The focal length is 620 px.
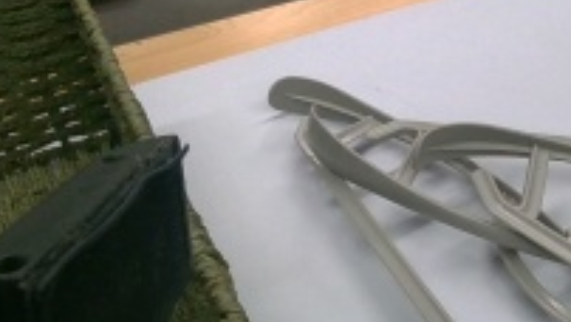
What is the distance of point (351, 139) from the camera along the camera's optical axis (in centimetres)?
39.1

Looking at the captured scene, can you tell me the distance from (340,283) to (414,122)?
0.404 ft

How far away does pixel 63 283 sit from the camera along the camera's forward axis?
2.66 inches

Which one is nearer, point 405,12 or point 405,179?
point 405,179

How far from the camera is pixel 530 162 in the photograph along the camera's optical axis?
34.7cm

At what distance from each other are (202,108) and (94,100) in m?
0.07

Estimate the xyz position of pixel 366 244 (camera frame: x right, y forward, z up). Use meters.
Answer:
(0.045, 0.334, -0.045)

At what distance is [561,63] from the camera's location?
45.6cm

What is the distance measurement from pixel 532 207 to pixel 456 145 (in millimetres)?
59

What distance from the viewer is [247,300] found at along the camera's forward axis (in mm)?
313

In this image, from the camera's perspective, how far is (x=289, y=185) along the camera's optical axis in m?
0.37

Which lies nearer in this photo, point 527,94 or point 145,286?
point 145,286

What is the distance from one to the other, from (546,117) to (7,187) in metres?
0.34

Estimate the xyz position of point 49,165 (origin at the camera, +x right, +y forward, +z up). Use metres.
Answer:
(-0.137, 0.393, -0.002)

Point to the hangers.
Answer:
(524, 199)

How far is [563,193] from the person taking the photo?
351 mm

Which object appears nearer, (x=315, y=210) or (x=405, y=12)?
(x=315, y=210)

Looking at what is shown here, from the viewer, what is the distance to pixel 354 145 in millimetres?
396
